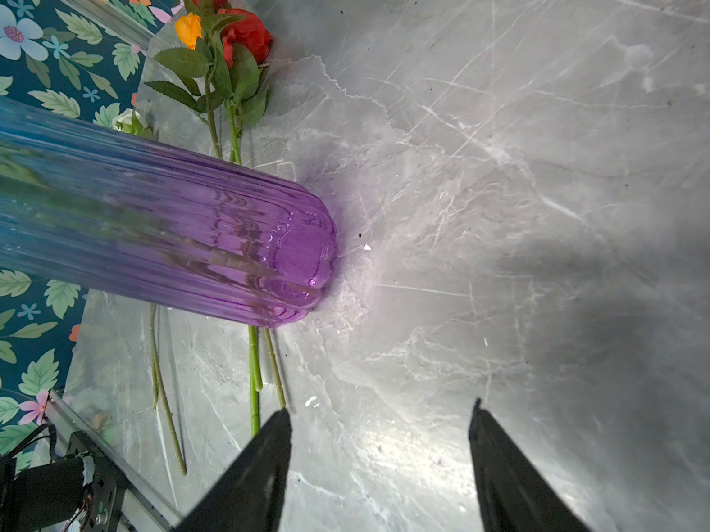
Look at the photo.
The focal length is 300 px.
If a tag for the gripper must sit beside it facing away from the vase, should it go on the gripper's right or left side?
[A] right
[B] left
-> A
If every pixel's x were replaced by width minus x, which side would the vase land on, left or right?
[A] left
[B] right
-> B
